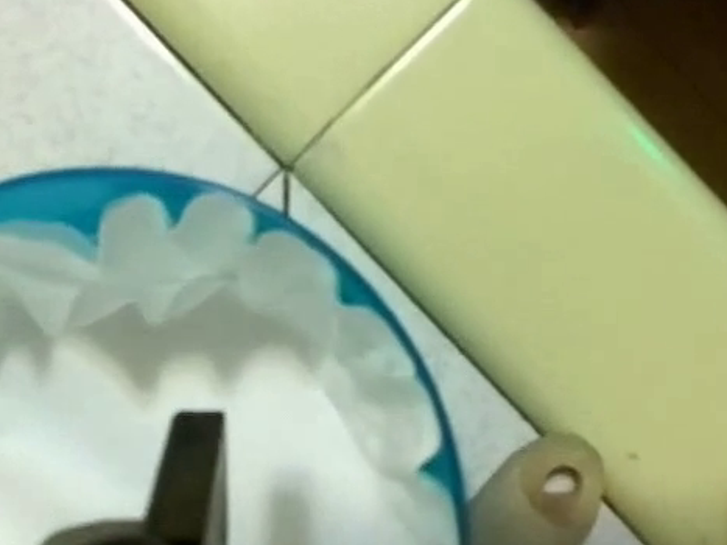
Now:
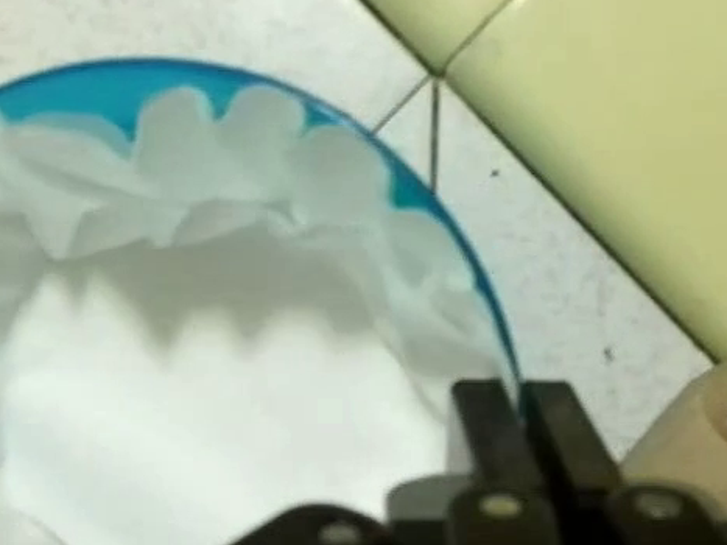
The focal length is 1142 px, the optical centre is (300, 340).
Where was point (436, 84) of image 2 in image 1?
[286, 177]
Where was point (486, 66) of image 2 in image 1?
[330, 165]
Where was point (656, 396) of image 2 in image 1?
[486, 462]
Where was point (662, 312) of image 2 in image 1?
[491, 388]
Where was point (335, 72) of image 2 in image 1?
[195, 162]
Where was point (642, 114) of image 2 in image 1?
[469, 212]
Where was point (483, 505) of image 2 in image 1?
on the gripper
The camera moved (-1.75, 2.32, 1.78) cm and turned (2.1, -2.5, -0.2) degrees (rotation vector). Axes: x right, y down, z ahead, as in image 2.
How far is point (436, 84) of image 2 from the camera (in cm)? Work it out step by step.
In image 1: (286, 177)
Lens distortion: small
Corrected for the turn = (286, 177) rotated by (-2.1, 2.5, 0.2) degrees = (336, 219)
Shift in y = 219 - 84 = 135 px
Pixels from centre = 219 - 340 = -121 px
Depth = (focal length · move down - pixels from centre · move ahead) / shift = (1142 · 2.32 - (-121) · 1.78) / 135 = (2649.44 - (-215.38)) / 135 = 2864.82 / 135 = 21.2 cm
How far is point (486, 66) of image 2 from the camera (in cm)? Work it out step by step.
In image 1: (330, 165)
Lens distortion: small
Corrected for the turn = (330, 165) rotated by (-2.1, 2.5, 0.2) degrees = (380, 207)
Shift in y = 207 - 66 = 141 px
Pixels from centre = 207 - 340 = -133 px
Depth = (focal length · move down - pixels from centre · move ahead) / shift = (1142 · 2.32 - (-133) · 1.78) / 141 = (2649.44 - (-236.74)) / 141 = 2886.18 / 141 = 20.5 cm
